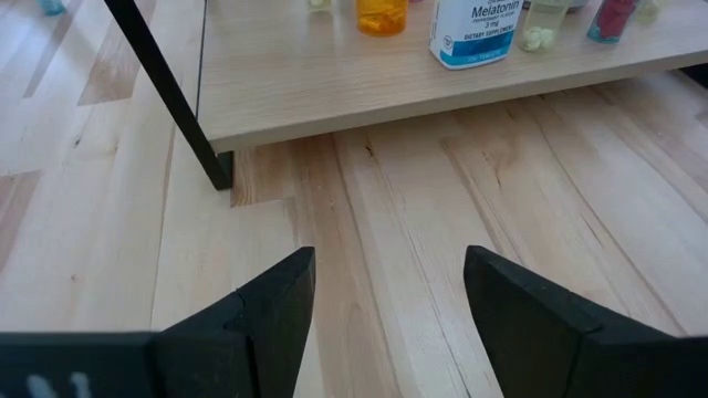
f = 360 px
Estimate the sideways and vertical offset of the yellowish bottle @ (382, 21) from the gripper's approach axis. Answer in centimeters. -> right by 0.3, up by 8.6
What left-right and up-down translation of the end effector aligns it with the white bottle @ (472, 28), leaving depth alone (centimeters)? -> right by 5.6, up by 7.7
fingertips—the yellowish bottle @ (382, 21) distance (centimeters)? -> 22.2
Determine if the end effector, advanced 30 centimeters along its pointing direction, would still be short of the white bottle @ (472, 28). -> No.
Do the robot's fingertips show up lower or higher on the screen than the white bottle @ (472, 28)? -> Lower.
